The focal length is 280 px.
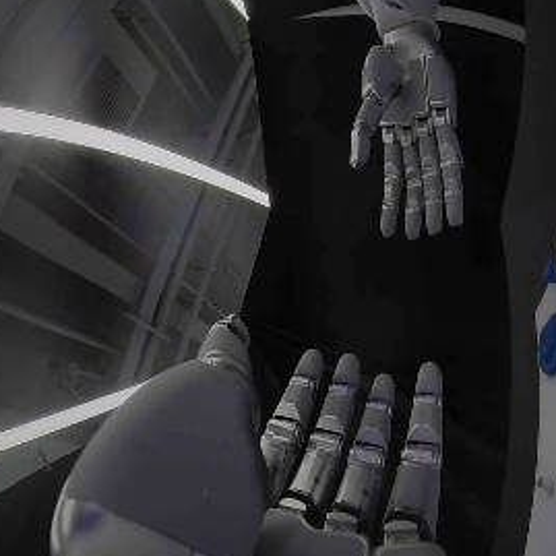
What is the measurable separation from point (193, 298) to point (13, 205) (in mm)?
2009

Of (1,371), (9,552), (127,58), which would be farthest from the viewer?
(127,58)

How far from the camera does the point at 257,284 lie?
162.5cm

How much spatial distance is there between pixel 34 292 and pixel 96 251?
55.4 centimetres

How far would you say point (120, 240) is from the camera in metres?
2.146

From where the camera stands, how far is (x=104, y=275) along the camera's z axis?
1997mm

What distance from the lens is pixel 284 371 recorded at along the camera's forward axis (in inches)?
53.64

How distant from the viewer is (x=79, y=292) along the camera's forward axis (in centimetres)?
184.7

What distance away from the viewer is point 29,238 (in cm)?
141.9

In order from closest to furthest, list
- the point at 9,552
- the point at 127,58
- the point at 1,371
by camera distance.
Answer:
the point at 9,552
the point at 1,371
the point at 127,58

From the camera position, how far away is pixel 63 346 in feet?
5.818

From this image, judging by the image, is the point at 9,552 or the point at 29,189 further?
the point at 29,189

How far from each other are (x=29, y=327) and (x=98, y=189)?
102.6cm

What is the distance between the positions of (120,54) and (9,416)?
257.6 centimetres

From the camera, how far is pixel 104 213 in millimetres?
1982

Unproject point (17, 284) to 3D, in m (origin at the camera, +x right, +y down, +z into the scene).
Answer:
(-1.766, -0.051, 1.387)

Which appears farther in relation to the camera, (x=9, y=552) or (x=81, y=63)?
(x=81, y=63)

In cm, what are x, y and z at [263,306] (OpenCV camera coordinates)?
(-8.1, 12.8, 156.3)

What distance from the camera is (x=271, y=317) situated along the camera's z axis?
151.6cm

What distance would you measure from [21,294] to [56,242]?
1.308ft

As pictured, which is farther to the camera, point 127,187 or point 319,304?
point 127,187

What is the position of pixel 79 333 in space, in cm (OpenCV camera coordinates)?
(-160.8, 31.6, 188.2)

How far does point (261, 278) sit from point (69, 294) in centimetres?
150.7
